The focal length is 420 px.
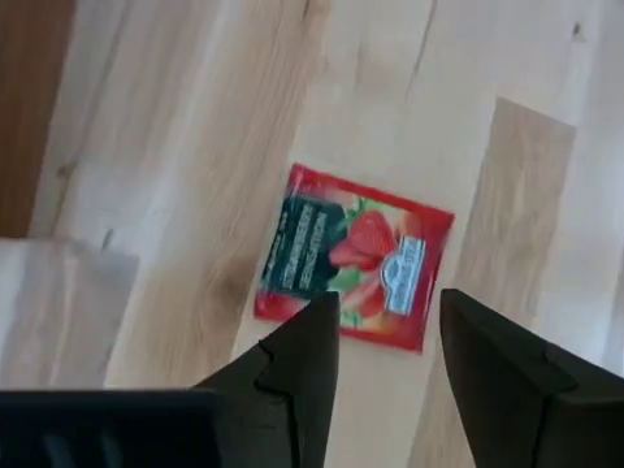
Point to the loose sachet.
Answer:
(352,276)

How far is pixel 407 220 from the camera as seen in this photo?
0.184 m

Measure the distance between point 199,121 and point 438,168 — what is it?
0.105 meters

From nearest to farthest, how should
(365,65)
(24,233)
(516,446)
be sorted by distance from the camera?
(516,446) → (24,233) → (365,65)

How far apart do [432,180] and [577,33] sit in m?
0.113

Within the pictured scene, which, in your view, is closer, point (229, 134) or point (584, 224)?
point (229, 134)

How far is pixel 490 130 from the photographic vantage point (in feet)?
0.634

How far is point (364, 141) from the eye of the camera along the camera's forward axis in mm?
185

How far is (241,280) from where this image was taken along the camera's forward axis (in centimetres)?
17.6

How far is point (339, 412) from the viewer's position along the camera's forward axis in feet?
0.587

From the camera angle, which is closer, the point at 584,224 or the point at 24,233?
the point at 24,233

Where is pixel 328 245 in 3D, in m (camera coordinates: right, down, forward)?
(0.007, 0.005, 0.178)

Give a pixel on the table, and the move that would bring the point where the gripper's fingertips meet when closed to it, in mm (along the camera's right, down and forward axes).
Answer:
[547,195], offset (95, -39, 89)

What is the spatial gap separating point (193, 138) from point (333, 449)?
0.142 meters

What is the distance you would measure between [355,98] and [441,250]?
0.078 meters

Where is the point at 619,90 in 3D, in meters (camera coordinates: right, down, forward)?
(0.161, -0.075, 0.204)

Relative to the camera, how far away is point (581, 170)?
0.199 meters

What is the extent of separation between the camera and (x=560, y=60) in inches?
7.85

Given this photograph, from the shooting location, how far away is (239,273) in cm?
17.6
